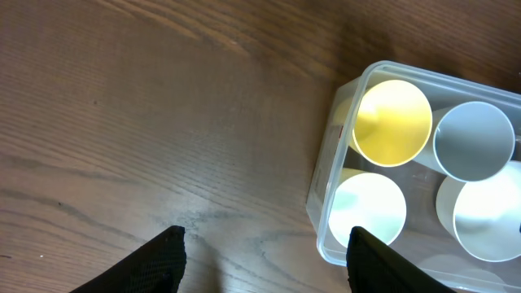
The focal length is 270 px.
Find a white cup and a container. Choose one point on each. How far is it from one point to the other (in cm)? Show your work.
White cup: at (467, 151), depth: about 27.5 cm
Container: at (426, 244), depth: about 35.3 cm
Difference in the image plane: about 12.7 cm
Depth difference = 35.3 - 27.5 = 7.8 cm
Distance = sqrt(difference in the image plane^2 + depth difference^2) = sqrt(12.7^2 + 7.8^2) = 14.9 cm
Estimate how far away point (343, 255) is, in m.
0.247
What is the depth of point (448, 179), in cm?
33.5
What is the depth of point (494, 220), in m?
0.338
